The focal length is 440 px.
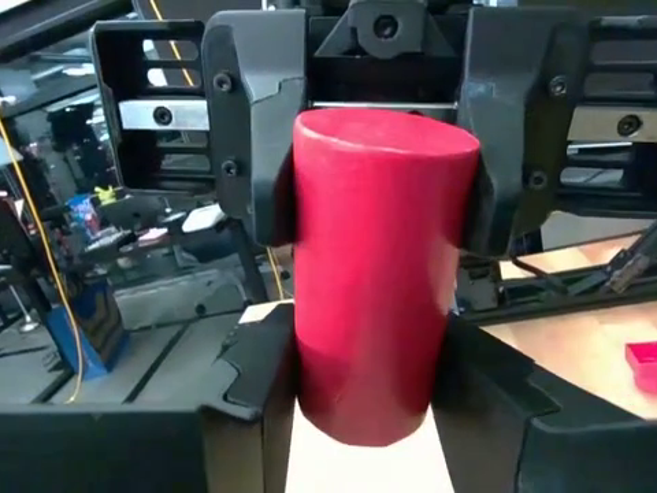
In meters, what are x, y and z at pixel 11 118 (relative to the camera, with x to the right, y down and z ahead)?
(-2.370, -0.958, 3.182)

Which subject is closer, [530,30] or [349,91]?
[530,30]

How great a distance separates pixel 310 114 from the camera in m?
0.081

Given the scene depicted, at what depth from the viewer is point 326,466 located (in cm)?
43.0

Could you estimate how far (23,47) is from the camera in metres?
2.739

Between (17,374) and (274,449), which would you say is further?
(17,374)

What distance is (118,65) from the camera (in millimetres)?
142

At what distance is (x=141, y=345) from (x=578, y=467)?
11.017ft

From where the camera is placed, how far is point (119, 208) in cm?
244.9

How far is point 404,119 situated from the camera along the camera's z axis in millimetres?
85

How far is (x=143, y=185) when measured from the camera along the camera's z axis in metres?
0.156

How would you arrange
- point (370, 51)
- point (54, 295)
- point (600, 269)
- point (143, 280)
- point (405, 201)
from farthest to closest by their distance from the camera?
point (143, 280)
point (54, 295)
point (600, 269)
point (370, 51)
point (405, 201)

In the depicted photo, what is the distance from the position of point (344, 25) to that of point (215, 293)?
11.247ft

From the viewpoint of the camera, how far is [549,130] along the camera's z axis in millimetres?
125

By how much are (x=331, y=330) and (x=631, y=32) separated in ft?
0.414

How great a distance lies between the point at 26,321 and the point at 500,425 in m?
5.130

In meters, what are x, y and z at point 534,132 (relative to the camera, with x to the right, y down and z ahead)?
(0.057, -0.032, 0.125)

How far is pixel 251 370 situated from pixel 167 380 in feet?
8.938

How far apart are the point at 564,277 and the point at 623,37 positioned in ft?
1.776

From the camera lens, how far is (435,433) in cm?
43.4

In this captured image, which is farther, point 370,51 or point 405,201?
point 370,51

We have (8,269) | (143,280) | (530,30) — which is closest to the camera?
(530,30)

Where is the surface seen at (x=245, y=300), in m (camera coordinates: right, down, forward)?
(-0.605, 0.392, 3.192)
